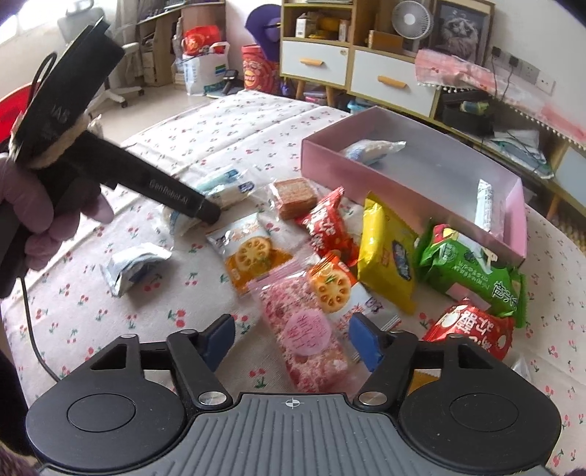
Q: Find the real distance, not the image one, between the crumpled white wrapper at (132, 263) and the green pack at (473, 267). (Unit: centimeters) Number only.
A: 26.5
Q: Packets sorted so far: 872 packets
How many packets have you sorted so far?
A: I have sorted 872 packets so far.
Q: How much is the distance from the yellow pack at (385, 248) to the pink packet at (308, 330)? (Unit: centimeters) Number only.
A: 8.2
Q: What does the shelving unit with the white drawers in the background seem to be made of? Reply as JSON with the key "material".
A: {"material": "wood"}
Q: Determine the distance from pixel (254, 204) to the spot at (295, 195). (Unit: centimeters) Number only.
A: 4.6
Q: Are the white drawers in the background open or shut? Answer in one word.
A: Shut
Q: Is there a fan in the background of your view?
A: Yes, there is a small fan on top of the furniture in the background.
